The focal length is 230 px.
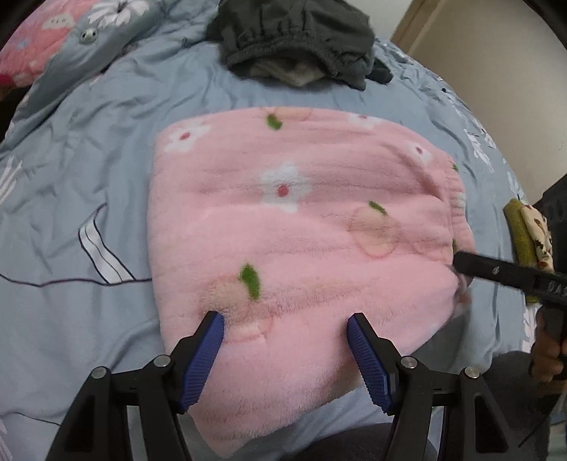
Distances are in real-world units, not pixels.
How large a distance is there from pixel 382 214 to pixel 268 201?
0.284 ft

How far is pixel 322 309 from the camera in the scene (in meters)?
0.12

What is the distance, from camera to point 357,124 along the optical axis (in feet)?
0.60

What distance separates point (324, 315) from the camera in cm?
11.8

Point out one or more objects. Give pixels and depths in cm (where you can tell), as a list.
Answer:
- grey-blue floral sheet [75, 184]
- folded pink fleece garment [298, 229]: 14.4 cm
- crumpled dark grey garment [294, 32]

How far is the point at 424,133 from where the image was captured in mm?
382

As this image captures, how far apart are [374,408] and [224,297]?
180mm

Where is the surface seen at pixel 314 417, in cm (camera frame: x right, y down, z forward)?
(2.7, 15.4, 14.7)

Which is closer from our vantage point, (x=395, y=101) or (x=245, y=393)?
(x=245, y=393)

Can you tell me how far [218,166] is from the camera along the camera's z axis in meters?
0.15

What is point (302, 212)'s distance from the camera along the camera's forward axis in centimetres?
15.3

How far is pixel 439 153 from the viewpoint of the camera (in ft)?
0.66

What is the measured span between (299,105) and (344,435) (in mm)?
396

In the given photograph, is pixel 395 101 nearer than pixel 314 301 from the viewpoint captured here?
No

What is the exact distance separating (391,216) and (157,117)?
28.0cm

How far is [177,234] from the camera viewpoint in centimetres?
12.7

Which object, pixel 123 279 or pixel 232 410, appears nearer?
pixel 232 410

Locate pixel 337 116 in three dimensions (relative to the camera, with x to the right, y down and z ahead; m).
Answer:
(0.047, -0.101, 0.184)
